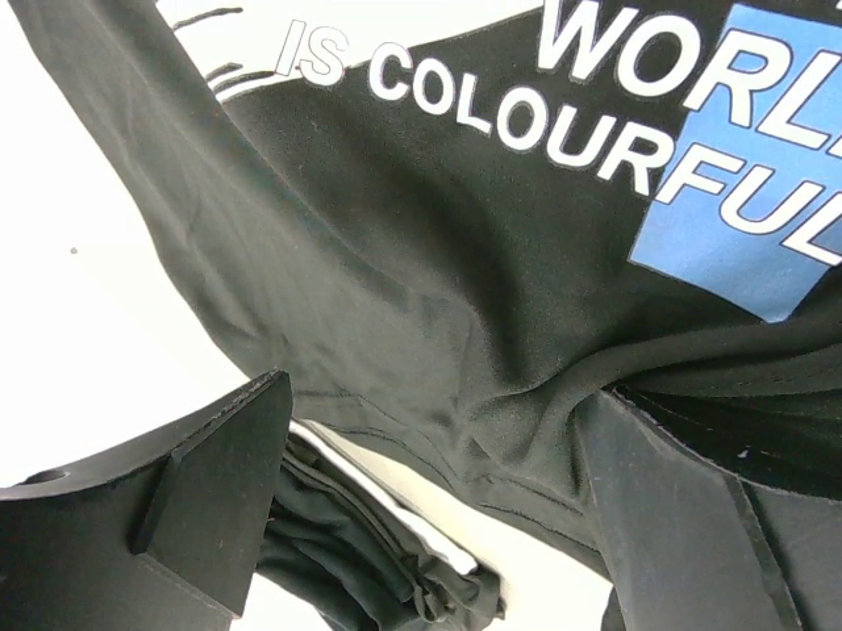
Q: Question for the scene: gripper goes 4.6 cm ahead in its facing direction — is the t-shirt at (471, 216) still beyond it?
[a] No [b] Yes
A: a
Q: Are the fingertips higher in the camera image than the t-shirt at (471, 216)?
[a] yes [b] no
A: b
